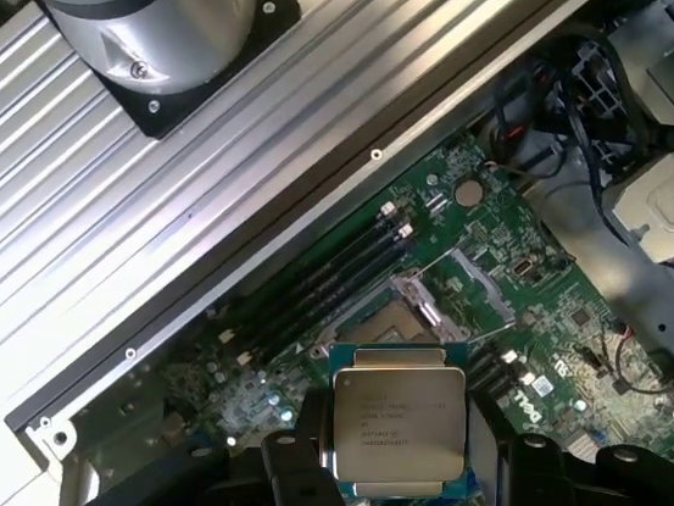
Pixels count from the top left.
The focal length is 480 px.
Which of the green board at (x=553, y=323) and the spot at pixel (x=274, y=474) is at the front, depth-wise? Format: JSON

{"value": "spot at pixel (x=274, y=474)"}

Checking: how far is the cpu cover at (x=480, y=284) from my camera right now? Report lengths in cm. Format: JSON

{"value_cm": 34.5}

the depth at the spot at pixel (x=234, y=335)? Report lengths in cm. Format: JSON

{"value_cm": 35.0}

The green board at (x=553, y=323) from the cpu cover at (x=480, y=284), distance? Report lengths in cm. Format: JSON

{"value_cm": 6.0}

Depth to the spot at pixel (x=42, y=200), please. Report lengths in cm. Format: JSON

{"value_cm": 40.3}

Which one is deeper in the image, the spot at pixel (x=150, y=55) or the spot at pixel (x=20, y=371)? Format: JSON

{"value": "spot at pixel (x=20, y=371)"}

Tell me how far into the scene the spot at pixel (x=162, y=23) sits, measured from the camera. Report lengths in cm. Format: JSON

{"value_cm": 31.8}

